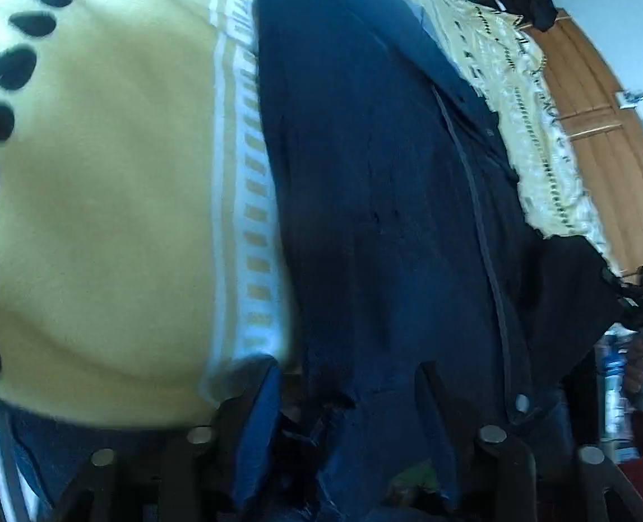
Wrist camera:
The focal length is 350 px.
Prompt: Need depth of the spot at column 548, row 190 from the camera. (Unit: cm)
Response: 77.3 centimetres

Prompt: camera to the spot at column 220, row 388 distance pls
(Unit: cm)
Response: 9.8 centimetres

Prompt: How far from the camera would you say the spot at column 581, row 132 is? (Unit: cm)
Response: 104.4 centimetres

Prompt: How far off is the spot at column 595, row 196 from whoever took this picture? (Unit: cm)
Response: 98.8 centimetres

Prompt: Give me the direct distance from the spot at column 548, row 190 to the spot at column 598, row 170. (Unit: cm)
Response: 54.0 centimetres

